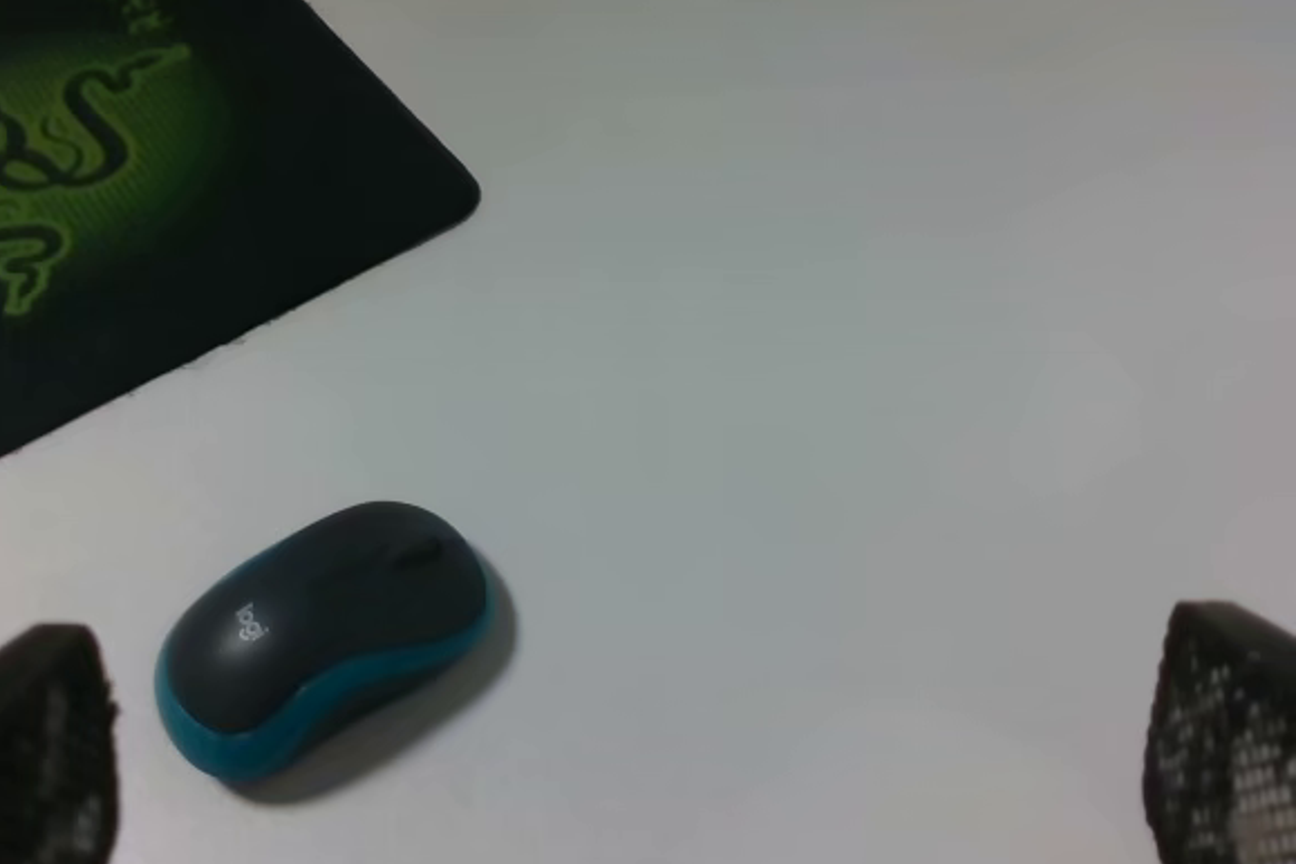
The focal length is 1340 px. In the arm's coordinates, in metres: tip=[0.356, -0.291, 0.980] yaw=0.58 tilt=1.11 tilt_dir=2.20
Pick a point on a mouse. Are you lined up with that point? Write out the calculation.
Mouse: at (330, 663)
Where the gripper would land if lowered straight down: below the picture
Offset right in the picture ≈ -0.090 m
Offset up in the picture ≈ 0.127 m
Picture right, in the arm's axes = (cos(yaw), sin(yaw)) = (cos(0.58), sin(0.58)) = (0.836, 0.548)
Picture up, in the arm's axes = (-sin(yaw), cos(yaw)) = (-0.548, 0.836)
Move = offset right × picture right + offset up × picture up = -0.090 × (0.836, 0.548) + 0.127 × (-0.548, 0.836) = (-0.145, 0.057) m
New position = tip + move = (0.356, -0.291) + (-0.145, 0.057) = (0.211, -0.234) m
Distance to move = √((-0.145)² + 0.057²) = 0.156 m
Lined up (within 0.02 m)? 0.156 ≥ 0.02, so no
